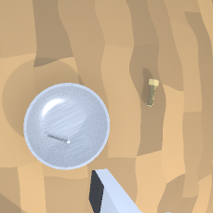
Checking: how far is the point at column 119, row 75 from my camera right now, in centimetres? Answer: 24.5 centimetres
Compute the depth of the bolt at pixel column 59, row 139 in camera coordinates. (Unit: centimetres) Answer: 21.4 centimetres
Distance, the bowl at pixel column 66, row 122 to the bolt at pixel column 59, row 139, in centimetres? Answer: 2.0 centimetres
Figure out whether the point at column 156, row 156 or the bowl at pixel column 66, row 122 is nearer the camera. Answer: the bowl at pixel column 66, row 122
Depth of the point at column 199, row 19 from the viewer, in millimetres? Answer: 298 millimetres
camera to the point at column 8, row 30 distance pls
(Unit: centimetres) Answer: 19.7 centimetres
